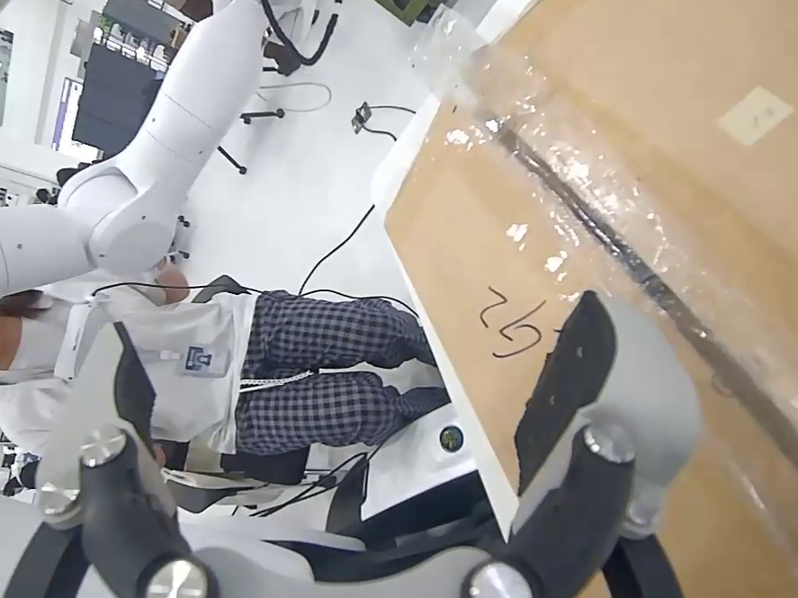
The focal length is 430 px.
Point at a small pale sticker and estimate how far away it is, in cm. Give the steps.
Pixel: (757, 113)
Edges: (731, 136), (777, 97)
Size in the image = sqrt((777 - 731)^2 + (136 - 97)^2) = 60 px
Physical size: about 2.2 cm
Depth = focal length * physical size / size in the image = 430 * 2.2 / 60 = 15.8 cm
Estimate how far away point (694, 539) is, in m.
0.15
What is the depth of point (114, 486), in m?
0.07
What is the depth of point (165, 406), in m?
0.89
